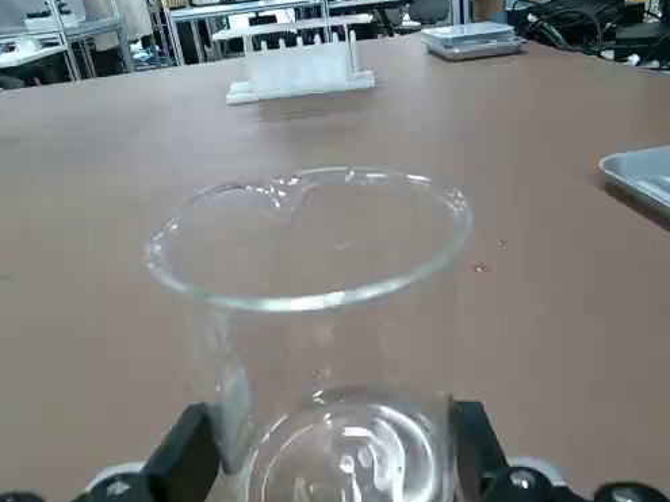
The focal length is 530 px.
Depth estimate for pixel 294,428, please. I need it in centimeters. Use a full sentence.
The z-distance from the camera to pixel 294,428 is 15.2 cm.
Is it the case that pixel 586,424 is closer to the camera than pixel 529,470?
No.
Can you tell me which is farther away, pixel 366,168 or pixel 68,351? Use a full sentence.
Of pixel 366,168 and pixel 68,351, the one sitting further away is pixel 366,168.
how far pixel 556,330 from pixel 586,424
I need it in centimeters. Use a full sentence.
In the real scene, pixel 556,330 and pixel 586,424 are separated by 5.4 cm, point to point.
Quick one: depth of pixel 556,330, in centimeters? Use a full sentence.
The depth at pixel 556,330 is 22.8 cm.
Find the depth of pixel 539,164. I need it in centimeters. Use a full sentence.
Measured from the camera, pixel 539,164 is 40.9 cm away.
